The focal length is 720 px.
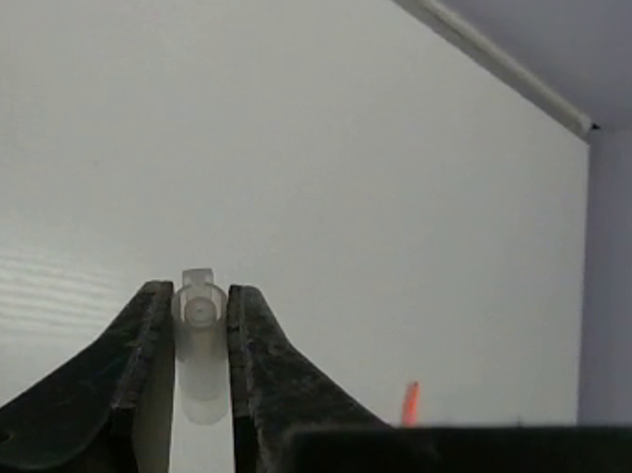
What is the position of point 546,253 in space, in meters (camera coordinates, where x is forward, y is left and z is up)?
(0.775, -0.234, -0.017)

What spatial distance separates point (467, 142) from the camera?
0.66 metres

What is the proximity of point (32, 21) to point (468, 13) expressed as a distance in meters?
0.43

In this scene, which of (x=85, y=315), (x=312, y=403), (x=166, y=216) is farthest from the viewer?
(x=166, y=216)

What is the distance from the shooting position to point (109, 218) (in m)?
0.37

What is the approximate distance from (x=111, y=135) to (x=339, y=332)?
0.22 metres

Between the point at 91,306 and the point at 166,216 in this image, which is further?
the point at 166,216

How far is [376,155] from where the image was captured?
0.56 m

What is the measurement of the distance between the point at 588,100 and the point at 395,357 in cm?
42.8

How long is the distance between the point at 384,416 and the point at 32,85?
0.35m

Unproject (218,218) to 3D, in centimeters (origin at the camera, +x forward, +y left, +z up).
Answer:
(43.3, 6.0, 1.1)

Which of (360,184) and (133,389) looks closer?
(133,389)

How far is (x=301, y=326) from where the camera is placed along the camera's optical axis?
0.49 m

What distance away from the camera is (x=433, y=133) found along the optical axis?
2.041ft

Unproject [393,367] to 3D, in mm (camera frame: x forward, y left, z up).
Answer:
(563, -57, -99)

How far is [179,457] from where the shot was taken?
0.40 metres

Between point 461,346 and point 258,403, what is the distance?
57.5 cm

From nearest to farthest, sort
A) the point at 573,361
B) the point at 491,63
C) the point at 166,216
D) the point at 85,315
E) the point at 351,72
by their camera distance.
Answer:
the point at 85,315 → the point at 166,216 → the point at 351,72 → the point at 491,63 → the point at 573,361

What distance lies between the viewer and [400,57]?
58.9 centimetres

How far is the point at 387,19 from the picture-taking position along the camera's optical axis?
57.8cm

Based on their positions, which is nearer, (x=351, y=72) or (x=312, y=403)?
(x=312, y=403)

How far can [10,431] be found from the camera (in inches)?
2.82

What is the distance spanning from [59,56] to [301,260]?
0.691 feet
